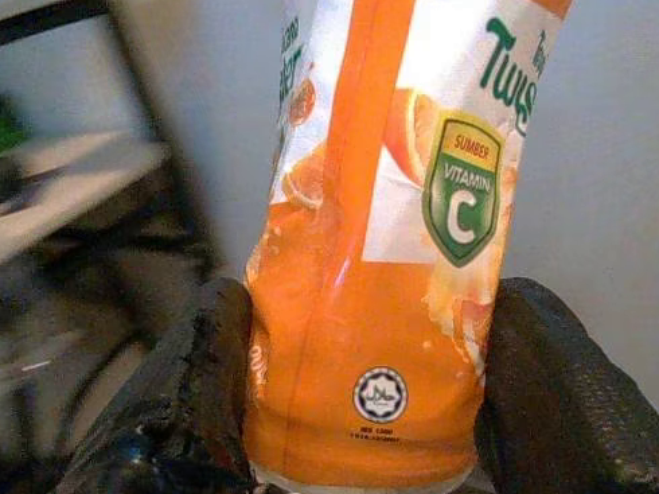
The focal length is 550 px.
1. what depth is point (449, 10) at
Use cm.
About 7.5 cm from the camera.
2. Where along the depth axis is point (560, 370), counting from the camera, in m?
Roughly 0.067 m.
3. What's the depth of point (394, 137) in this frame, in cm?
Its depth is about 7.6 cm.
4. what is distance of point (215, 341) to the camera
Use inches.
Point (215, 341) sits about 2.9 in away.
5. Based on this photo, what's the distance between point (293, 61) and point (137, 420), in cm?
That's roughly 5.5 cm.
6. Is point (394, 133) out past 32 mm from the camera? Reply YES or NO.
YES
